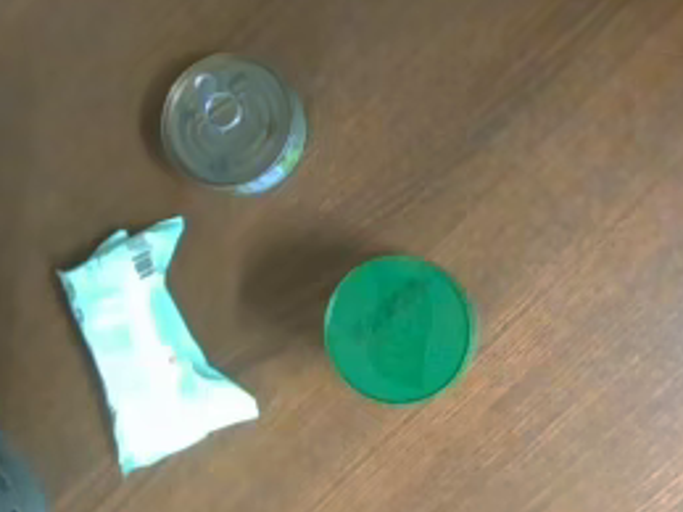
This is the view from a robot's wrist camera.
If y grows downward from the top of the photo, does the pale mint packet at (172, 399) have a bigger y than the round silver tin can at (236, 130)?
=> yes
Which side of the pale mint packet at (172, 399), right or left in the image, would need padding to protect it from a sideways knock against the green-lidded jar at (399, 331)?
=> right
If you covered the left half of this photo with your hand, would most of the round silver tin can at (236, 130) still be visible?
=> no
